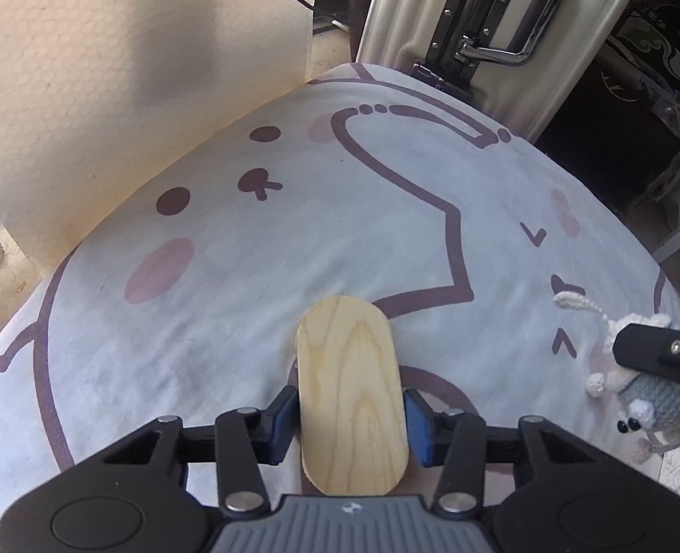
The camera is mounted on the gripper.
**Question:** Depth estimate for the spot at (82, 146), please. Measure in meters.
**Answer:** The camera is 0.180 meters from the spot at (82, 146).

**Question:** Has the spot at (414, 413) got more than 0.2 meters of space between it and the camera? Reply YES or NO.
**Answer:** NO

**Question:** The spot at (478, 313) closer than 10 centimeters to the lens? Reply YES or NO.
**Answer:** NO

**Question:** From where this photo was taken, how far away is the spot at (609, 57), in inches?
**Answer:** Roughly 16.6 inches from the viewpoint.

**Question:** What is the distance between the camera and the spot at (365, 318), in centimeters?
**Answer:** Roughly 14.8 centimeters.

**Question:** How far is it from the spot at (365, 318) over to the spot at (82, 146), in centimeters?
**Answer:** It's about 21.0 centimeters.

